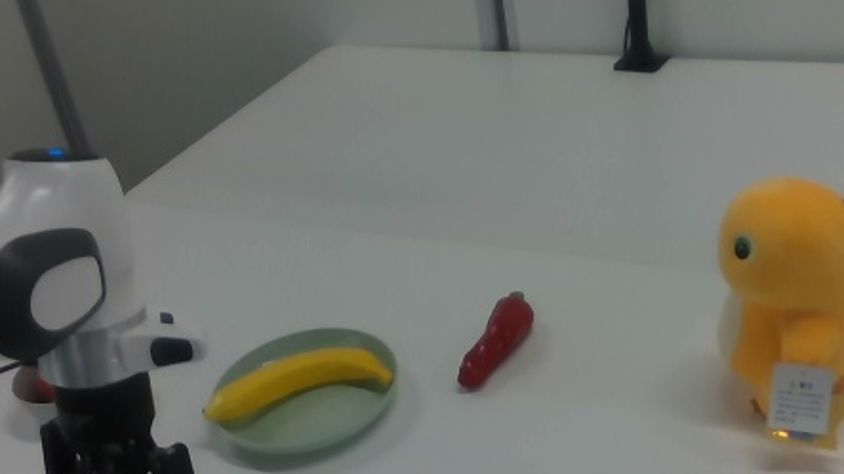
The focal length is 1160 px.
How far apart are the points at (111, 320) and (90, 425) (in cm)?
9.0
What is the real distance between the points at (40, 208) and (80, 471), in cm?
26.0
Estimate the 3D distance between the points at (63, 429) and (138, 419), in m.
0.06
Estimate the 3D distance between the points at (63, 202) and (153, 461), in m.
0.23
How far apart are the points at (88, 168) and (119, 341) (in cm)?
13.7
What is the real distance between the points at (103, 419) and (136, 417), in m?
0.03
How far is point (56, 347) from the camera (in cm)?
88.5
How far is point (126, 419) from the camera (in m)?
0.93
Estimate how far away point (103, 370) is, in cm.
89.6
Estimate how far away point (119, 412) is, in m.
0.92
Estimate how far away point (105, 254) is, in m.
0.87
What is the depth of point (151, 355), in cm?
91.2
